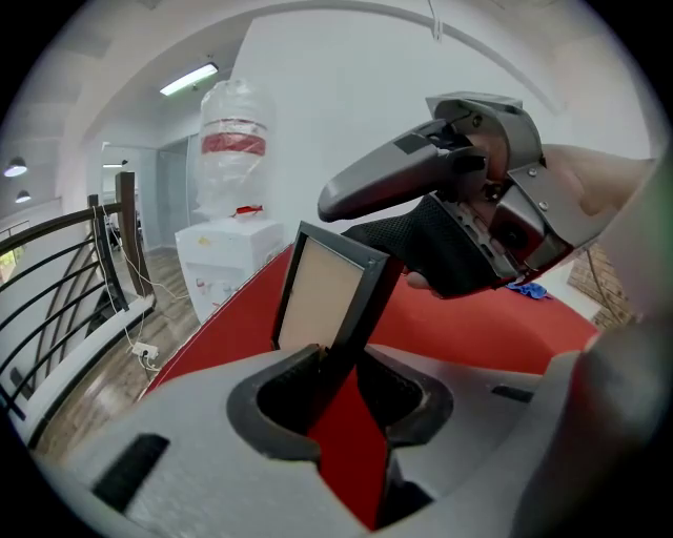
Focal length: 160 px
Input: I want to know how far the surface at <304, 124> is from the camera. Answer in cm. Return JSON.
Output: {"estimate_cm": 52.3}
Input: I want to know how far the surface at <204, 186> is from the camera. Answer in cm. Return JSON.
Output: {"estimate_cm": 34.5}
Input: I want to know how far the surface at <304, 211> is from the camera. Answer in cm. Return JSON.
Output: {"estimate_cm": 66.0}
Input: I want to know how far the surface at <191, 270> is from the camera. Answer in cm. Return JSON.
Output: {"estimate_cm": 40.9}
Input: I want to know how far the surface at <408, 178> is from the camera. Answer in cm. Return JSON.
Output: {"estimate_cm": 7.3}
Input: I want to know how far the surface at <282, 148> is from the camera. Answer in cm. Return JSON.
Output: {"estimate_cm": 55.8}
